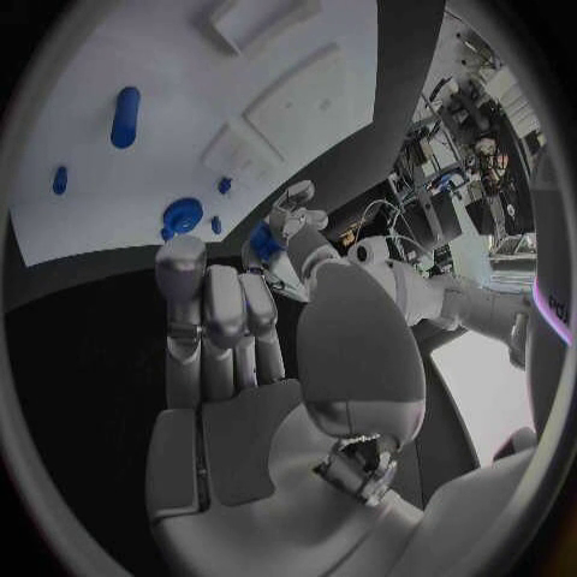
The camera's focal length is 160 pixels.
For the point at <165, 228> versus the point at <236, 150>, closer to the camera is the point at <236, 150>.
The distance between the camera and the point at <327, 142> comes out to 0.227 m.
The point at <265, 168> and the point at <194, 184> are 0.108 m apart.
